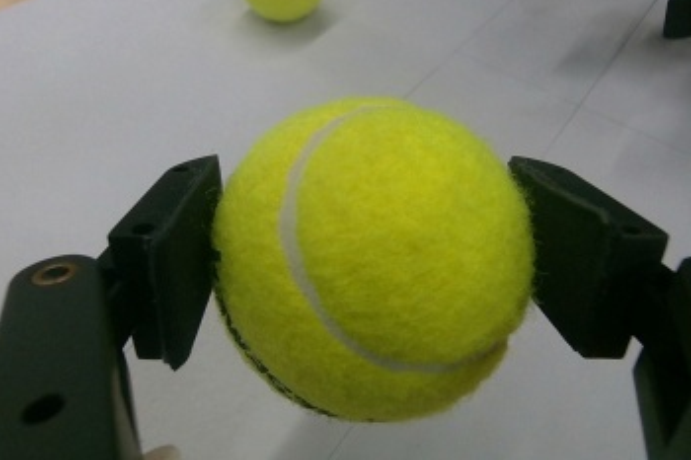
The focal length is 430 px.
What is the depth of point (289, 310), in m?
0.076
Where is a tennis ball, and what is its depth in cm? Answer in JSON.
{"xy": [374, 239], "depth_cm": 7.2}
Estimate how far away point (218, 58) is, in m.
0.296
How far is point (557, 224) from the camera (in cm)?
8.9
